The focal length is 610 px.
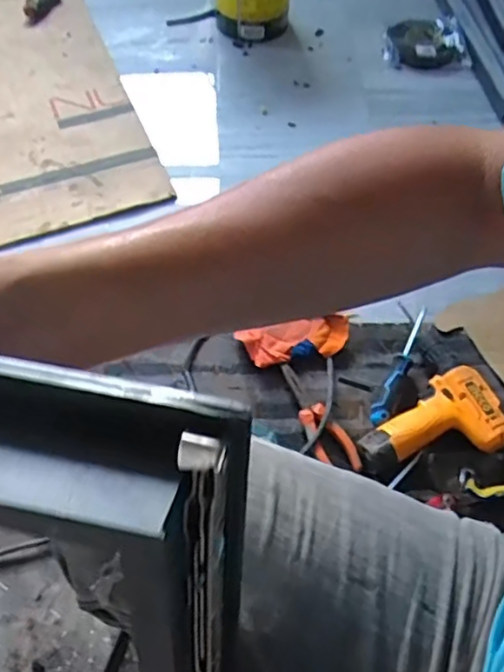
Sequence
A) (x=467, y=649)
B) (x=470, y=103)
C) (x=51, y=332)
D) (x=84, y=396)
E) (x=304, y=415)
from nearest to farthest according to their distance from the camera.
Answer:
(x=84, y=396) → (x=51, y=332) → (x=467, y=649) → (x=304, y=415) → (x=470, y=103)

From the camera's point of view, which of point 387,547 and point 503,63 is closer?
point 387,547

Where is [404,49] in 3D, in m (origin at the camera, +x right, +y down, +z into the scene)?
(0.321, -0.603, 1.283)

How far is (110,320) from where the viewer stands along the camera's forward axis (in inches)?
11.29

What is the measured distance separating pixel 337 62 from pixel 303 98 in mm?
139

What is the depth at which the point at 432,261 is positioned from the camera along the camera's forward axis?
30.0cm

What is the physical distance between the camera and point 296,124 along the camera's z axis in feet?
3.90

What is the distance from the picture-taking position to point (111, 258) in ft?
0.91

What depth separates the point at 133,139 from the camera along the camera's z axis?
1.15 m

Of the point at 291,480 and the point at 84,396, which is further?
the point at 291,480

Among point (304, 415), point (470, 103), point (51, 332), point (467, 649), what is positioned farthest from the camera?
point (470, 103)

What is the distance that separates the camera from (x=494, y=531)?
0.45 metres

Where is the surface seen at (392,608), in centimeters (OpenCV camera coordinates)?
(8.8, 17.1, 38.4)

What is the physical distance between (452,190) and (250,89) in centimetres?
104.3

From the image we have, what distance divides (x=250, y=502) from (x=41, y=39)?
4.087 feet

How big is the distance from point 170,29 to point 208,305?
1233mm

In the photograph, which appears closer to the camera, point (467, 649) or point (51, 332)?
point (51, 332)

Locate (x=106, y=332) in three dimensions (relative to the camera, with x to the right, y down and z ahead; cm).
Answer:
(-6.8, -0.2, 28.8)

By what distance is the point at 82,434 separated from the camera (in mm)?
254

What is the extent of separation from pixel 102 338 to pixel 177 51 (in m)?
1.19

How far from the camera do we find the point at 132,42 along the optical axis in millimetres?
1318

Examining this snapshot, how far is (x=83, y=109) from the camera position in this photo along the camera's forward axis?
3.945 ft

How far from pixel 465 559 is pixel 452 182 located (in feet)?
0.86
